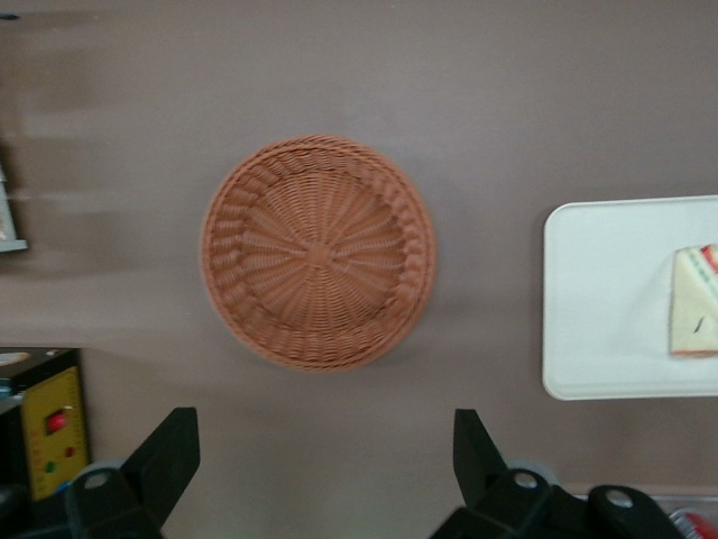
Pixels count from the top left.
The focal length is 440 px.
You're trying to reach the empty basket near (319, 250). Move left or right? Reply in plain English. Compared with the jaws, the empty basket near (319, 250) is off to the left.
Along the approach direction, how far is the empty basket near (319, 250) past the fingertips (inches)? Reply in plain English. For the fingertips to be even with the empty basket near (319, 250), the arm must advance 16.6 in.
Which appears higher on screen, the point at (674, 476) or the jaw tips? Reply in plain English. In the picture, the jaw tips appear higher than the point at (674, 476).
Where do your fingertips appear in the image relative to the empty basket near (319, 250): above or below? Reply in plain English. The fingertips appear below the empty basket near (319, 250) in the image.
